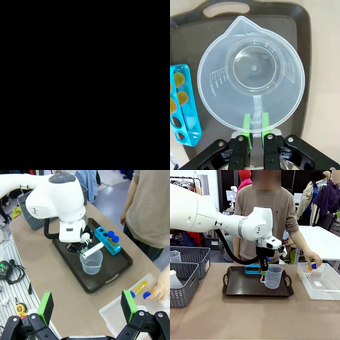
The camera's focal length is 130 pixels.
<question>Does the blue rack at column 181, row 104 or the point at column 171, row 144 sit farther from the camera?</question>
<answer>the point at column 171, row 144</answer>
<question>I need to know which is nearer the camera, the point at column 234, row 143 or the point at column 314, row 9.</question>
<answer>the point at column 234, row 143</answer>
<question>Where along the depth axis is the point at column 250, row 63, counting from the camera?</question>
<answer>8.2 inches</answer>
